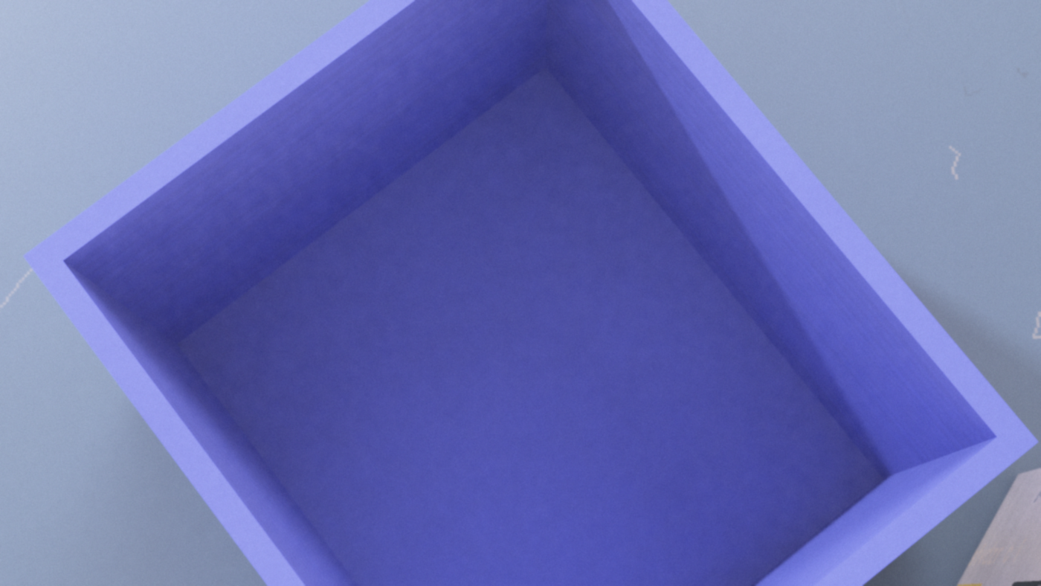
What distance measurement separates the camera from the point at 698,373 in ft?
1.071

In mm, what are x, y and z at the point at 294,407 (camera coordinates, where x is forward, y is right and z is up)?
(326, -44, -22)

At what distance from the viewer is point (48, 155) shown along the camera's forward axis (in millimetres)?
339

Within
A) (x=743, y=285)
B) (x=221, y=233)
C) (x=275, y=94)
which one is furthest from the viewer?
(x=743, y=285)

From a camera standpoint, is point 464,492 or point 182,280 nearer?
point 182,280

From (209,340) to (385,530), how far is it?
2.01 inches

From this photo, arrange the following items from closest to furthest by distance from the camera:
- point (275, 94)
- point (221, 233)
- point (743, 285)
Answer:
point (275, 94), point (221, 233), point (743, 285)

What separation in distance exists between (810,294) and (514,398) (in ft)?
0.234

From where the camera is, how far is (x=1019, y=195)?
1.101 ft

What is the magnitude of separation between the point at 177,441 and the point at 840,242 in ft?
0.335

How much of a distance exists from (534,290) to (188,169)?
0.314ft

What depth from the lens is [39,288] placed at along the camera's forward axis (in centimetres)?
33.4

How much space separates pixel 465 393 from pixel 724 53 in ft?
0.288

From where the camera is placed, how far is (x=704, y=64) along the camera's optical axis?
25.4 centimetres

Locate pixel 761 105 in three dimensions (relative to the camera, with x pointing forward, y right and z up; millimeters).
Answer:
(340, 49, 38)

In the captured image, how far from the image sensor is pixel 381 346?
0.328 meters

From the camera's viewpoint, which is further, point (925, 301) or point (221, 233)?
point (925, 301)

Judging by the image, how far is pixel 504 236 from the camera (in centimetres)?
33.2

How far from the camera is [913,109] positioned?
33.9 centimetres

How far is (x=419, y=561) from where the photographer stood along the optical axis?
1.051ft

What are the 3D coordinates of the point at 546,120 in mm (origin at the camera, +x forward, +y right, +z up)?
(336, 5, 35)

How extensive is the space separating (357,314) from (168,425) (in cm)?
8.9
